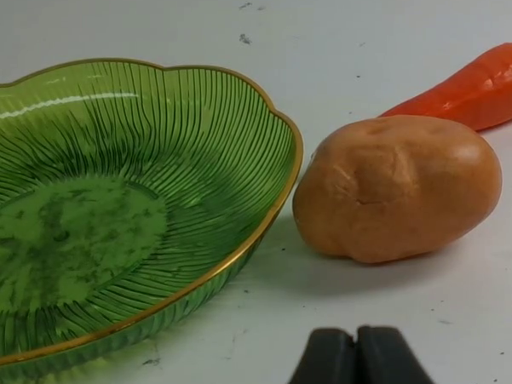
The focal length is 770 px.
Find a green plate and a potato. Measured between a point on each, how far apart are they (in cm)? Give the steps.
Green plate: pixel (54, 206), depth ≈ 41.5 cm
Potato: pixel (399, 189), depth ≈ 32.2 cm
Gap in the image plane ≈ 17.7 cm
Depth gap = 41.5 − 32.2 = 9.3 cm
Total distance = √(gap in the image plane² + depth gap²) = √(17.7² + 9.3²) = 20.0 cm
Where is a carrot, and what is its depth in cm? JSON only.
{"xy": [489, 93], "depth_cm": 43.5}
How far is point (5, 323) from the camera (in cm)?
34.0
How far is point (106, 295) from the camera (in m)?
0.35
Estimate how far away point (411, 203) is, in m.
0.32
